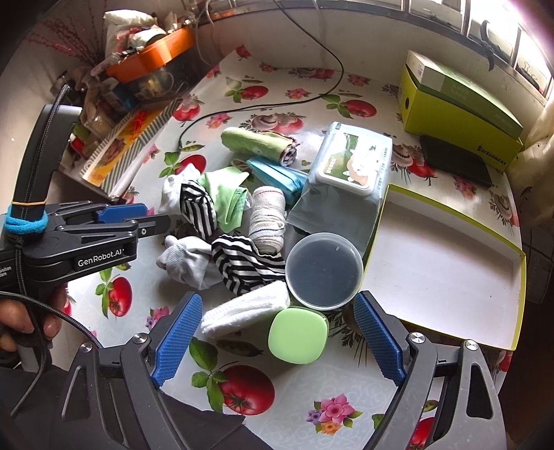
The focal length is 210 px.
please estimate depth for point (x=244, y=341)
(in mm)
222
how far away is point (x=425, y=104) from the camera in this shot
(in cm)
24.3
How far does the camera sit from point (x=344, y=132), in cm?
24.5
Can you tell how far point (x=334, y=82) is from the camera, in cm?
40.7
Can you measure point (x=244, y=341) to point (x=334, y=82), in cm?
55.6
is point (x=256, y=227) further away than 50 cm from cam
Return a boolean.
false
